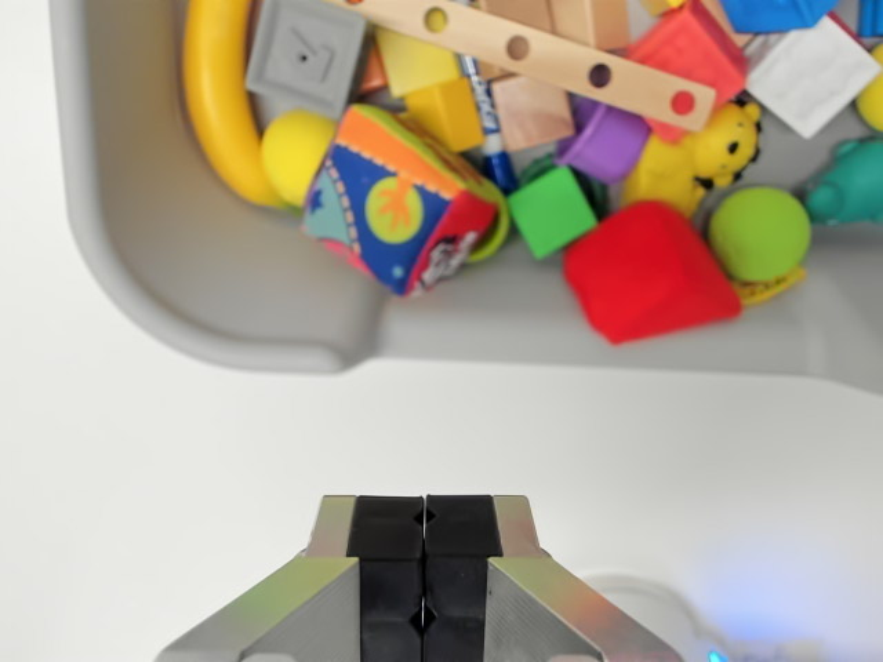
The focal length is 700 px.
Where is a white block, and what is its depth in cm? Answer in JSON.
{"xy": [811, 73], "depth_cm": 40.5}
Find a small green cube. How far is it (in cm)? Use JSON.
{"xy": [552, 208], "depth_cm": 45.1}
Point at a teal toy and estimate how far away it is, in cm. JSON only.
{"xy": [847, 184], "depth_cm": 43.9}
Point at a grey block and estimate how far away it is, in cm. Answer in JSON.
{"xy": [306, 53], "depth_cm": 38.5}
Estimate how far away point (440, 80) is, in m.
0.44
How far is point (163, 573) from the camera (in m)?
0.58
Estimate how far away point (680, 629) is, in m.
0.59
